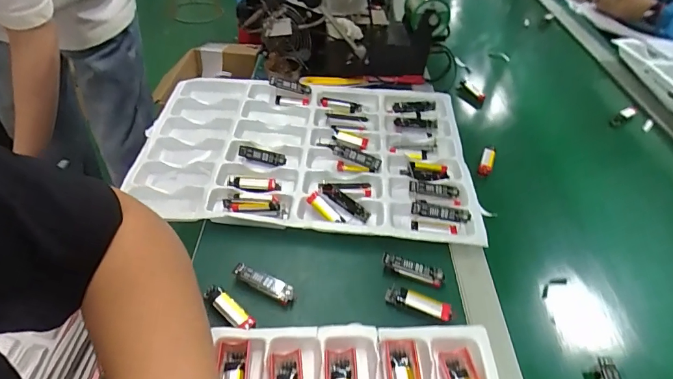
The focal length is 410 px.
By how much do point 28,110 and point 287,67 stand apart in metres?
0.46

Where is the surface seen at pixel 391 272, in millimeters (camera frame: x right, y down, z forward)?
(61, 91, 453)

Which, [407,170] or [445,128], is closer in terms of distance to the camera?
[407,170]

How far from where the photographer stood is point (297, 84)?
0.68 m

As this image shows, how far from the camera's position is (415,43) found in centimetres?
77.6

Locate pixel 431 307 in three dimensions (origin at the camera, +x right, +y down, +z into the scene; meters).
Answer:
(0.097, 0.121, 0.418)

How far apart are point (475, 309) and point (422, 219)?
0.410 feet

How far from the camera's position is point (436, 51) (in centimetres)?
79.1

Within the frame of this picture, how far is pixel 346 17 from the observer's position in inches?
29.20

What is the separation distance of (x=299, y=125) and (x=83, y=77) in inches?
22.58

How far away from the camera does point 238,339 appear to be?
372 millimetres

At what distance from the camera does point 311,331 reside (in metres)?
0.38

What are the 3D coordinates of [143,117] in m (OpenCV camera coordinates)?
(-0.467, -0.175, 0.989)

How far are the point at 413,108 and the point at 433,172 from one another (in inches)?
5.73

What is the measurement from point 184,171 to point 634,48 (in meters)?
0.99

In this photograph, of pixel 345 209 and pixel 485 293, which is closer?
pixel 485 293

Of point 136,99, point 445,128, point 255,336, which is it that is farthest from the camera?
point 136,99

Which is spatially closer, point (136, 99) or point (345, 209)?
point (345, 209)

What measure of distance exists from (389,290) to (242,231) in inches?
7.29

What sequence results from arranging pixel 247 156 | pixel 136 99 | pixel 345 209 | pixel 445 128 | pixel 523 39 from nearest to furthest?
pixel 345 209, pixel 247 156, pixel 445 128, pixel 136 99, pixel 523 39

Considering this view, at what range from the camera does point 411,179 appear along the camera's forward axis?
1.827 ft

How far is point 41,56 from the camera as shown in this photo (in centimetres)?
64.4

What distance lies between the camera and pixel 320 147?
1.973 ft
